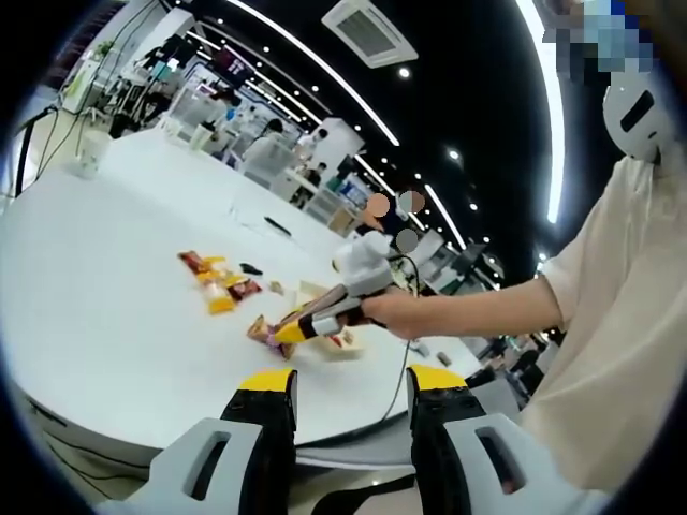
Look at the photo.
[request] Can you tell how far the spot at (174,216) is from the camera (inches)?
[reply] 14.8 in
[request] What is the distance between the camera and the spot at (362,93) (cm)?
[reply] 332.4 cm
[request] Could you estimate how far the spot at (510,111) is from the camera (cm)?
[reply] 165.7 cm
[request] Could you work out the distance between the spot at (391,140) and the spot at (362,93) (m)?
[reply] 1.182 m
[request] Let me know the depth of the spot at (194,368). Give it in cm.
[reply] 20.0 cm
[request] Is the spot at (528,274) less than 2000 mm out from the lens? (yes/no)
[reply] no
